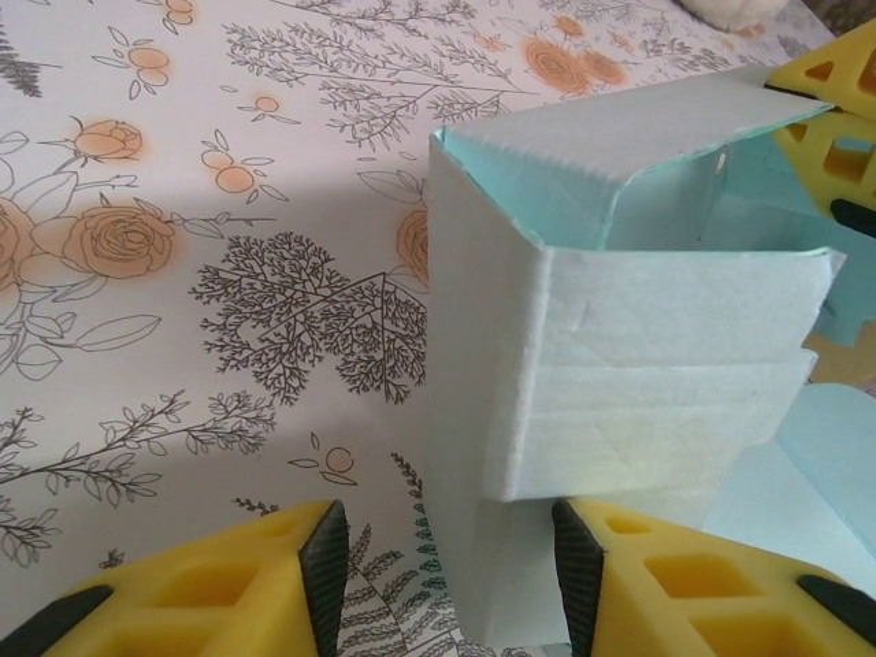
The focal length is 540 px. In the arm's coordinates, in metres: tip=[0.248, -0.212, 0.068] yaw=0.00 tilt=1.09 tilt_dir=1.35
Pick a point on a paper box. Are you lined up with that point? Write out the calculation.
Paper box: pixel (634, 267)
Where the gripper would land, going straight down: (369, 574)
Gap right in the image ~ 0.004 m
Gap up in the image ~ 0.020 m
Image right, in the arm's axes = (cos(yaw), sin(yaw)) = (cos(0.00), sin(0.00)) = (1.000, 0.000)
Image up, in the arm's axes = (-sin(yaw), cos(yaw)) = (0.000, 1.000)
Move = gap right * image right + gap up * image up = 0.004 * (1.000, 0.000) + 0.020 * (0.000, 1.000) = (0.004, 0.020) m
Goal = tip + move = (0.248, -0.212) + (0.004, 0.020) = (0.252, -0.192) m
Length of the move = sqrt(0.004**2 + 0.020**2) = 0.02040 m
Lined up (within 0.02 m)? 0.02040 >= 0.02, so no
